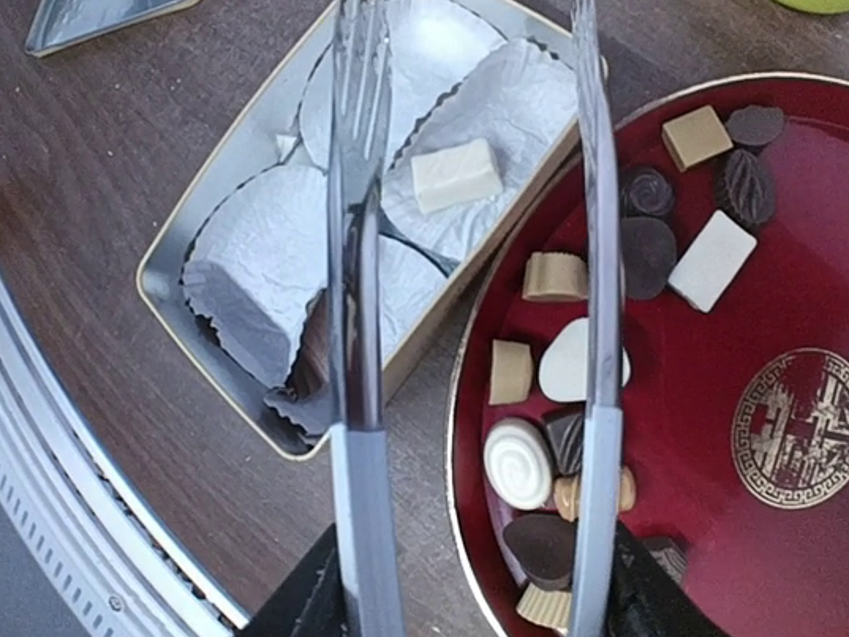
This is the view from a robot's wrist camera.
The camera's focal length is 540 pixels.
The horizontal direction the red round plate at <840, 282> must move in the image to reach the open tin box at <188, 218> is left.
Gripper direction (vertical, image) to get closer to the open tin box at <188, 218>: up.
